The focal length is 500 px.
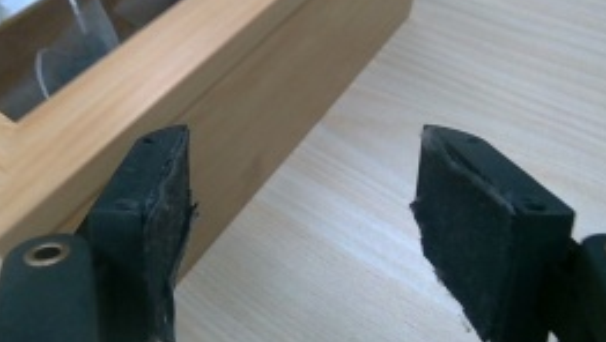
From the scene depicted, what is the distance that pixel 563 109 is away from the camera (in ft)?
0.795

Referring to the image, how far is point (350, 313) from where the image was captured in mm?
182

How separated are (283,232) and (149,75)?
94 millimetres

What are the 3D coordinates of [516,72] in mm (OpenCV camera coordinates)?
(106, -49, 256)

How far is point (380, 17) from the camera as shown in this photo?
0.241 metres

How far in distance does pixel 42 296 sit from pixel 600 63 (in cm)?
28.2

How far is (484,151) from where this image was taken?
0.291 feet

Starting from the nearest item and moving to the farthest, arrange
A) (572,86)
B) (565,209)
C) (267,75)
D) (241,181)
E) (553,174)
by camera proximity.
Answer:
1. (565,209)
2. (267,75)
3. (241,181)
4. (553,174)
5. (572,86)

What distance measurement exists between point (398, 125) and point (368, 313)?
0.090m

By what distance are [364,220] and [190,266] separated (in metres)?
0.070

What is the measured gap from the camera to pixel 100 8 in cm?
17.5

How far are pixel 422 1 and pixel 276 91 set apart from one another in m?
0.152

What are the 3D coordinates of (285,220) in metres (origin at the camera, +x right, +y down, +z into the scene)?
(-0.007, 0.019, 0.203)

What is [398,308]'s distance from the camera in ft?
0.605

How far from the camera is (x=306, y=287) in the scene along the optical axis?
0.187 metres

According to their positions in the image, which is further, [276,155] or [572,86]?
[572,86]

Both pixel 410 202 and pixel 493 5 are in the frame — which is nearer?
pixel 410 202

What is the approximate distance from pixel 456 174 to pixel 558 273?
0.068ft

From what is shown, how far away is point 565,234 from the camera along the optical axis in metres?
0.073

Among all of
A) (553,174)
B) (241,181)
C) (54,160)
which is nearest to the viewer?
(54,160)

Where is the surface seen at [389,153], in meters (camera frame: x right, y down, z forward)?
(0.037, -0.008, 0.224)

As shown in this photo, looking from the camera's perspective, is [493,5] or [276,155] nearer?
[276,155]

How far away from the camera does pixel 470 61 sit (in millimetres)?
261
